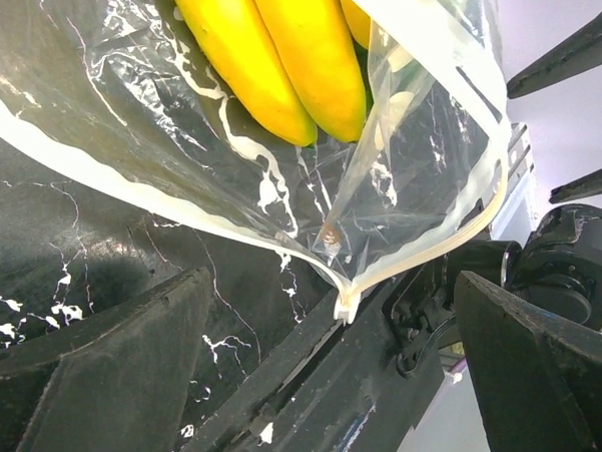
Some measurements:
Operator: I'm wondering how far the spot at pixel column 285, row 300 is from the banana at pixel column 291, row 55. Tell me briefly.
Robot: Best guess: 135 millimeters.
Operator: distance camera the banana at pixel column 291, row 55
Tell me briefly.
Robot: Maybe 191 millimeters.
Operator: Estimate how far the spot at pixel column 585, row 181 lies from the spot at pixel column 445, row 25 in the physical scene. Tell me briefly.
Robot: Close to 95 millimeters.
